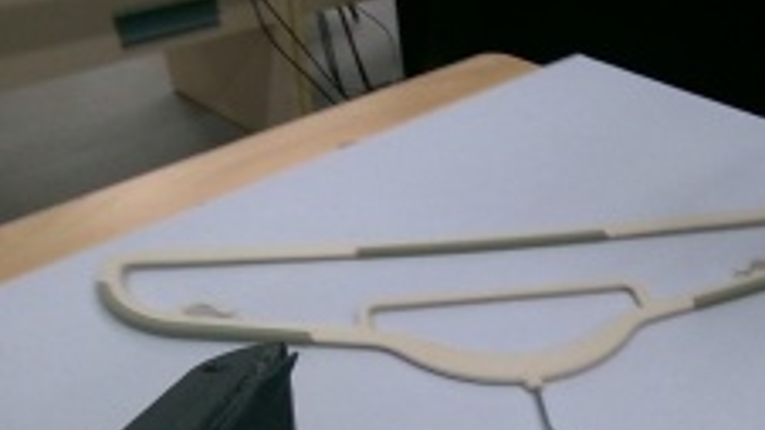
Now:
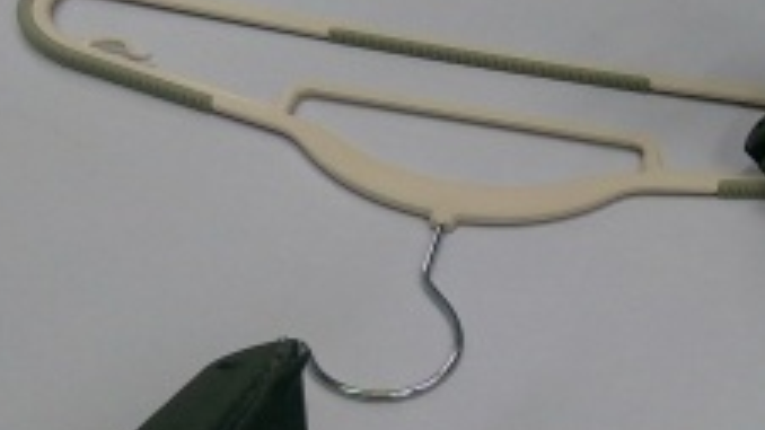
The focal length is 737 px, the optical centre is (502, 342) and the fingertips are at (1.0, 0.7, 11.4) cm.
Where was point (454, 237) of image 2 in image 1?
[547, 394]
